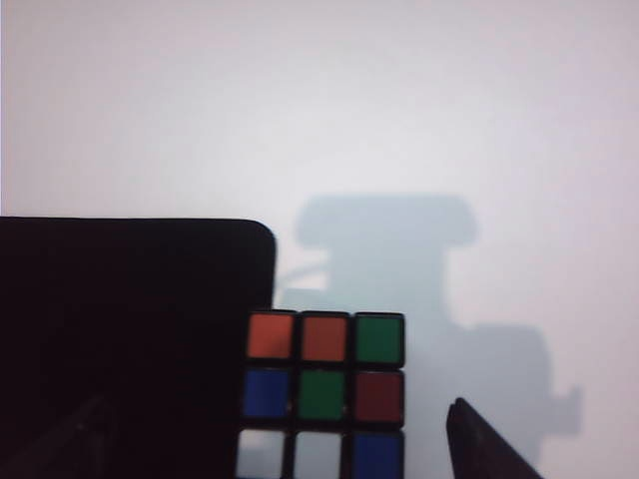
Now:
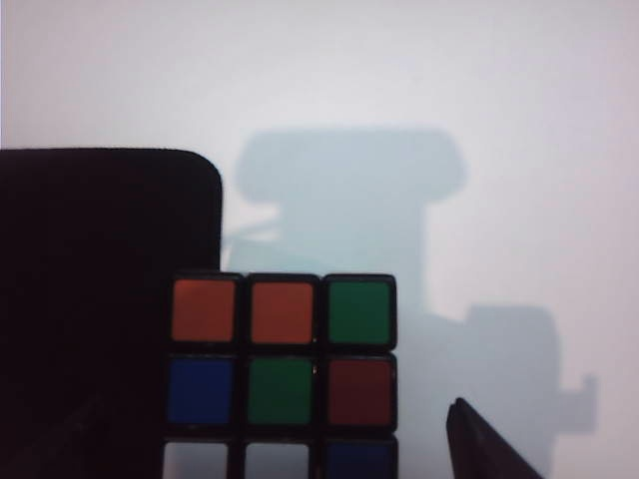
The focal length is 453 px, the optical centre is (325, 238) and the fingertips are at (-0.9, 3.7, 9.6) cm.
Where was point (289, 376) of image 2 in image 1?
[328, 384]
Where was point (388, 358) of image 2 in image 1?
[399, 373]
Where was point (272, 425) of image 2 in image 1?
[315, 420]
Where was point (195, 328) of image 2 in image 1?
[264, 348]
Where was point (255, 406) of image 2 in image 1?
[303, 405]
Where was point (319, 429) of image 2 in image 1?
[348, 424]
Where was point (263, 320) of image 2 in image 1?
[311, 344]
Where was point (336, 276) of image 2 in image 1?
[362, 314]
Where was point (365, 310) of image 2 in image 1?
[383, 338]
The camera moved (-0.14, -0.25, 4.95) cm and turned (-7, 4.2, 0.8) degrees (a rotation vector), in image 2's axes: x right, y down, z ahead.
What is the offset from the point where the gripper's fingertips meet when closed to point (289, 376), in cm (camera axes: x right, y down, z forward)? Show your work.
Match in image 1: (328, 384)
Lens distortion: small
With the camera's turn undone = (328, 384) rotated by (7, -4.2, -0.8) degrees = (297, 325)
Disparity in y = 325 - 376 = -51 px
Pixels from centre = 325 - 238 = 87 px
Depth = (focal length × move down - pixels from centre × move ahead) / disparity = (453 × (-0.25) - 87 × 4.95) / (-51) = (-113.25 - 430.65) / (-51) = -543.9 / (-51) = 10.7 cm
Right of the camera = (x - centre x) × depth / focal length = (289 - 325) × 10.7 / 453 = -0.9 cm
Down from the camera = (y - centre y) × depth / focal length = (376 - 238) × 10.7 / 453 = 3.3 cm
Offset = (right, down, depth) - fingertips = (-0.9, 3.3, 10.7) - (-0.9, 3.7, 9.6) = (0.0, -0.4, 1.1) cm
Is that point where the fingertips would close? maybe
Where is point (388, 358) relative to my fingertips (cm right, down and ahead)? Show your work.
Match in image 1: (399, 373)
Lens distortion: small
With the camera's turn undone = (399, 373) rotated by (7, -4.2, -0.8) degrees = (365, 313)
Disparity in y = 313 - 358 = -45 px
Pixels from centre = 313 - 238 = 75 px
Depth = (focal length × move down - pixels from centre × move ahead) / disparity = (453 × (-0.25) - 75 × 4.95) / (-45) = (-113.25 - 371.25) / (-45) = -484.5 / (-45) = 10.8 cm
Right of the camera = (x - centre x) × depth / focal length = (388 - 325) × 10.8 / 453 = 1.5 cm
Down from the camera = (y - centre y) × depth / focal length = (358 - 238) × 10.8 / 453 = 2.9 cm
Offset = (right, down, depth) - fingertips = (1.5, 2.9, 10.8) - (-0.9, 3.7, 9.6) = (2.4, -0.8, 1.2) cm
Is that point where the fingertips would close? no
